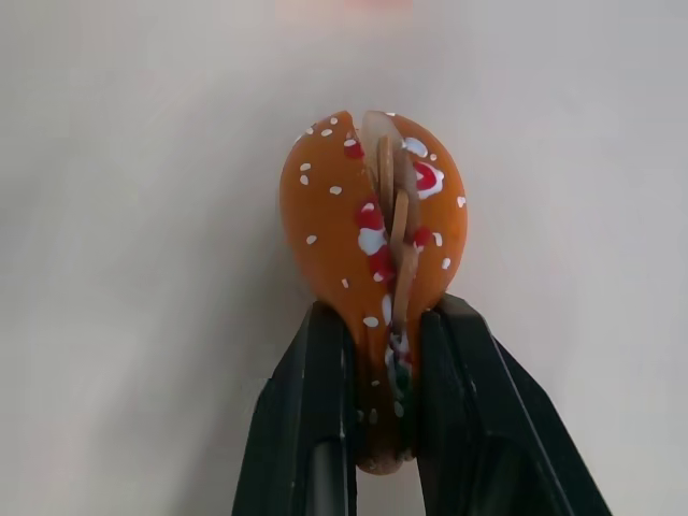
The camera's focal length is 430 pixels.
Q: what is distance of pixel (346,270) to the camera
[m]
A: Approximately 0.075 m
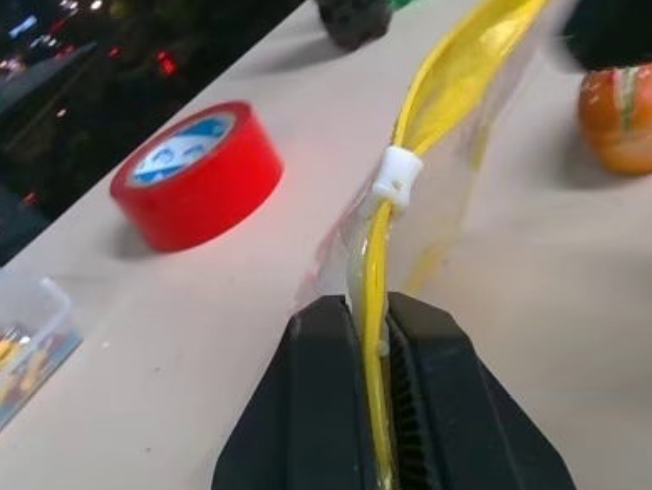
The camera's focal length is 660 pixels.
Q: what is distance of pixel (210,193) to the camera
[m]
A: Approximately 0.415 m
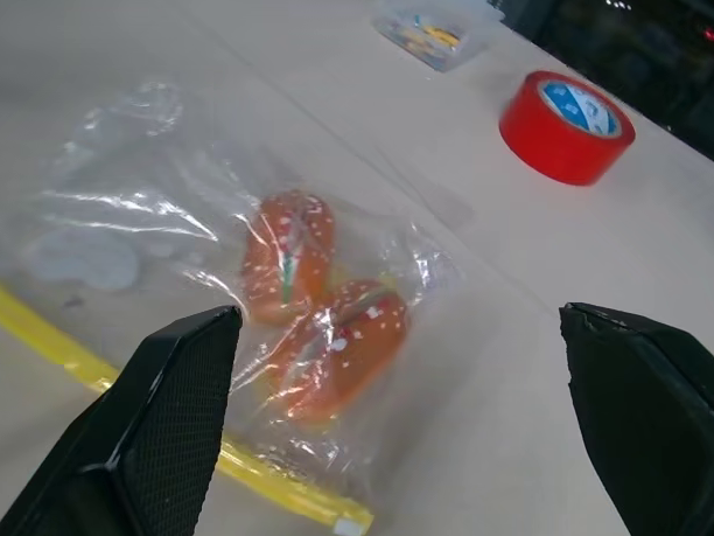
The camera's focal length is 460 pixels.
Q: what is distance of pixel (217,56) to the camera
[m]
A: Approximately 0.373 m
